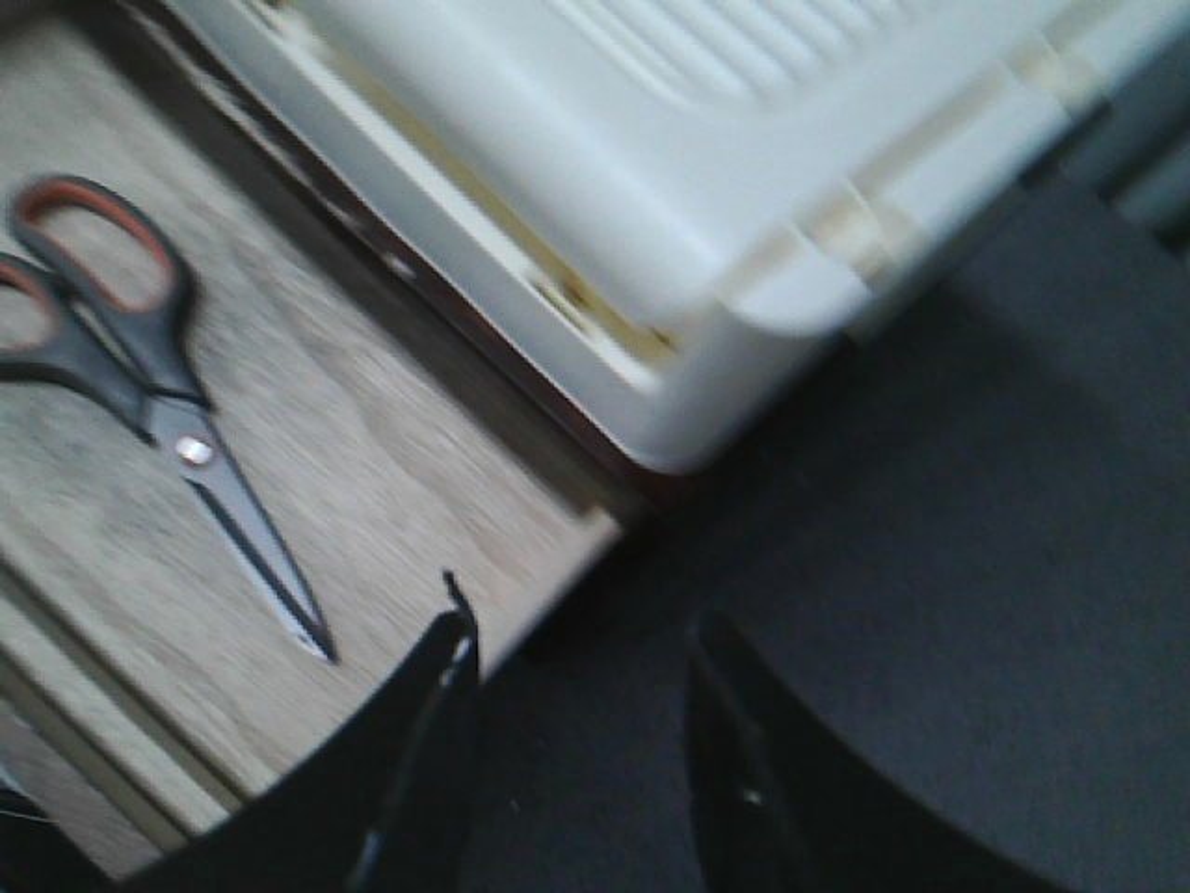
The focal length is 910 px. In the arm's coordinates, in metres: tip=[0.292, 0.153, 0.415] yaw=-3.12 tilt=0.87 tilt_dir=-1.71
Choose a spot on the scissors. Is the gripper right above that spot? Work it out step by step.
Scissors: pixel (151, 389)
Where the gripper would land: (499, 814)
Gap right in the image ≈ -0.113 m
Gap up in the image ≈ 0.124 m
Image right, in the arm's axes = (cos(yaw), sin(yaw)) = (cos(-3.12), sin(-3.12)) = (-1.000, -0.022)
Image up, in the arm's axes = (-sin(yaw), cos(yaw)) = (0.022, -1.000)
Move = gap right × image right + gap up × image up = -0.113 × (-1.000, -0.022) + 0.124 × (0.022, -1.000) = (0.116, -0.122) m
Goal = tip + move = (0.292, 0.153) + (0.116, -0.122) = (0.408, 0.031) m
Distance to move = √(0.116² + (-0.122)²) = 0.168 m
Lined up (within 0.02 m)? 0.168 ≥ 0.02, so no
